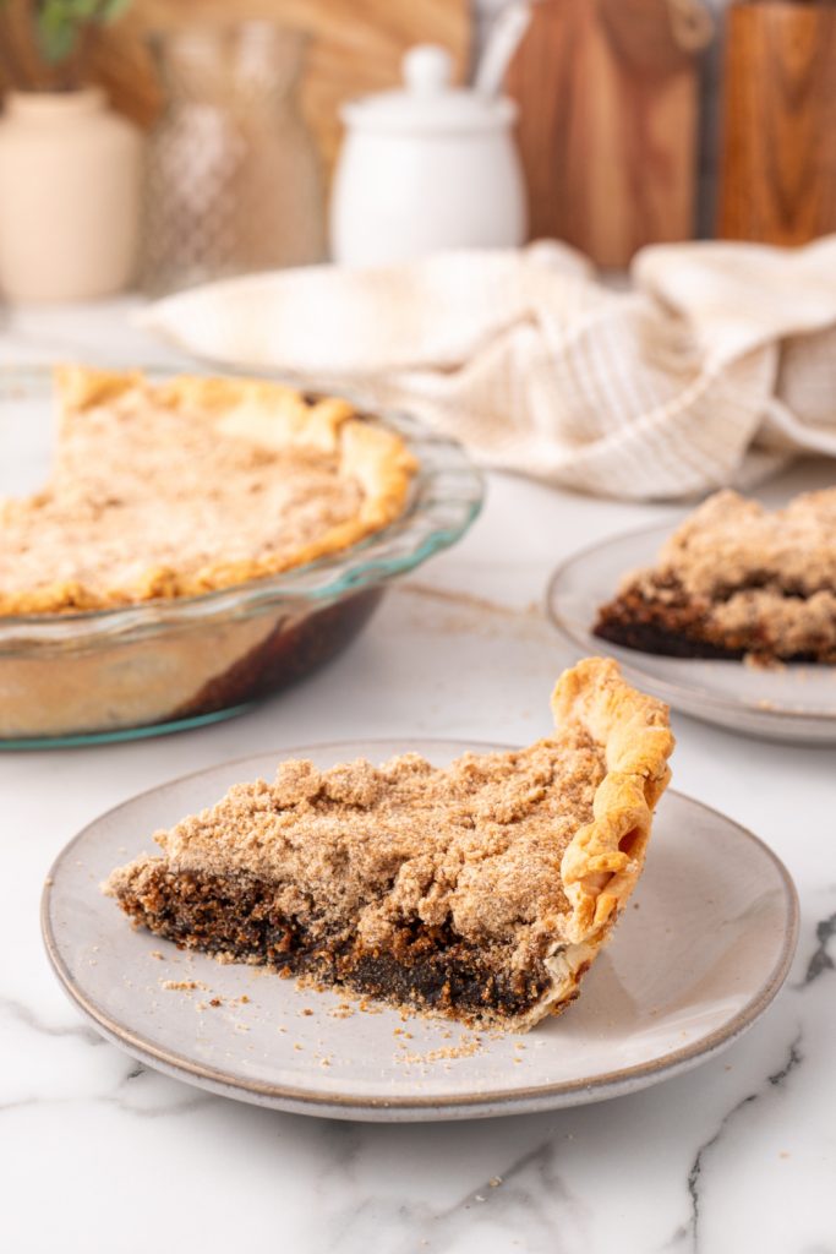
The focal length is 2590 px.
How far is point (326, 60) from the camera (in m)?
1.649
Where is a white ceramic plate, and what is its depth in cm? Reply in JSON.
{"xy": [419, 1061], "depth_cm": 67.5}
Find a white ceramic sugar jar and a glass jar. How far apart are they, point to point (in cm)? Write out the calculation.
White ceramic sugar jar: pixel (426, 168), depth ~ 141.8 cm
Glass jar: pixel (229, 159), depth ~ 153.5 cm
Offset across the image ~ 11.9 cm
Depth offset = 153.5 - 141.8 = 11.7 cm
Distance = sqrt(offset across the image**2 + depth offset**2) = sqrt(11.9**2 + 11.7**2) = 16.7 cm
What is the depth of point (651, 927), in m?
0.739
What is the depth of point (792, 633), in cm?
92.4
